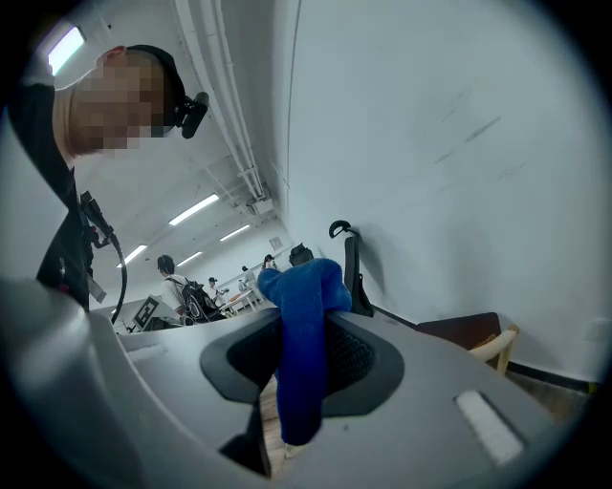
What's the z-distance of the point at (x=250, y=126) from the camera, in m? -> 2.260 m
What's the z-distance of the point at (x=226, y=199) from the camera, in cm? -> 427.7 cm
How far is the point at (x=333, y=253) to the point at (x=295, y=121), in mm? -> 1687 mm
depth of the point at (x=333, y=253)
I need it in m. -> 2.079 m
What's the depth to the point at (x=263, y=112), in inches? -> 60.3 in
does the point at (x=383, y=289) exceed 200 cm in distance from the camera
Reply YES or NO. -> NO
